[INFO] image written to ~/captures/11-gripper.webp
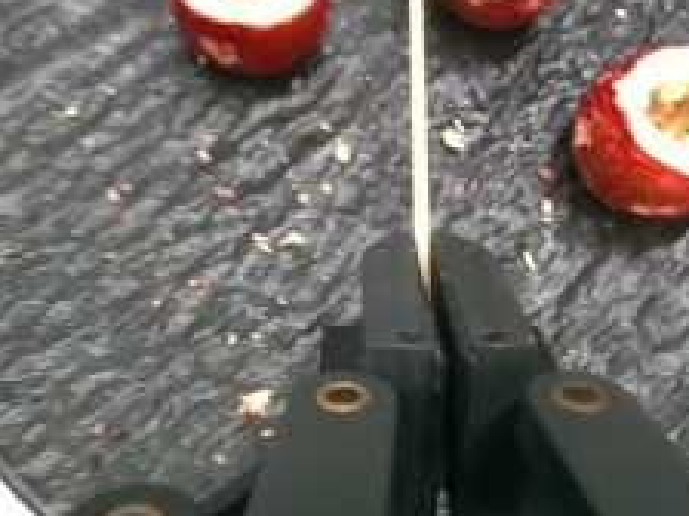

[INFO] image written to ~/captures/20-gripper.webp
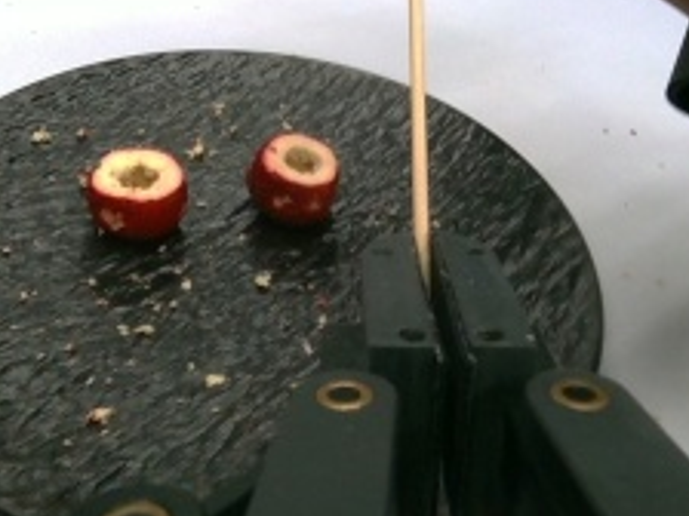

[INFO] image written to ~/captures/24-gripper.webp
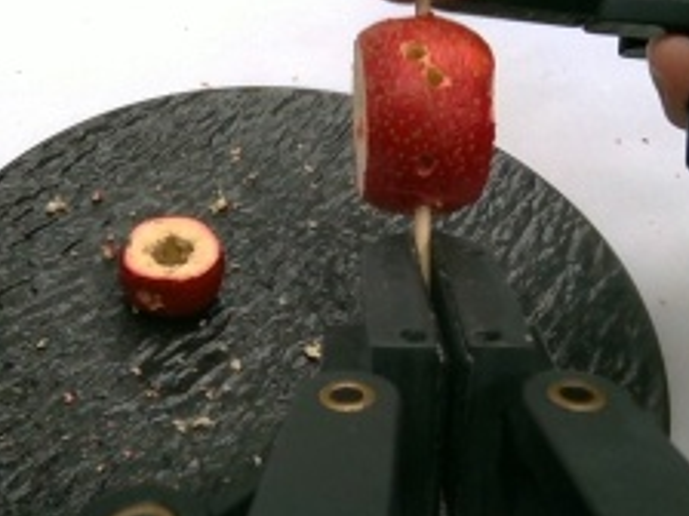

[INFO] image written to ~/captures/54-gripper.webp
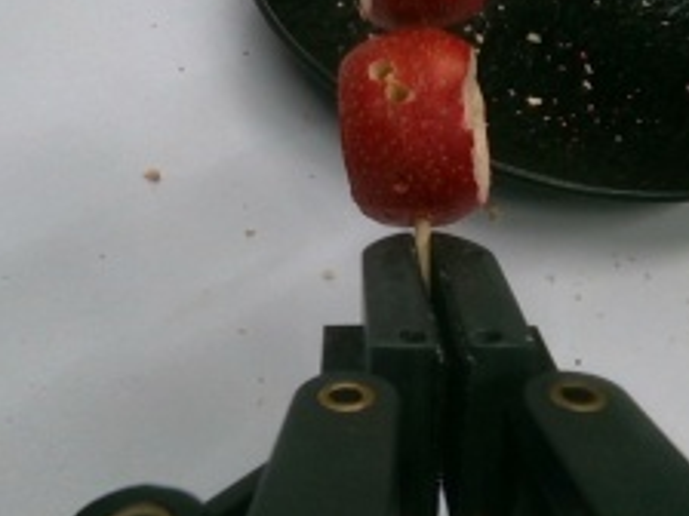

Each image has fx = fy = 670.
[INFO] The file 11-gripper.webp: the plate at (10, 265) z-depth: 11.2 cm
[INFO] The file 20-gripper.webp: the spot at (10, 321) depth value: 17.2 cm
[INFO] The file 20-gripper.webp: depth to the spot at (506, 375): 7.2 cm
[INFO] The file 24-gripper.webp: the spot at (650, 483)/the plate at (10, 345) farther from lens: the plate at (10, 345)
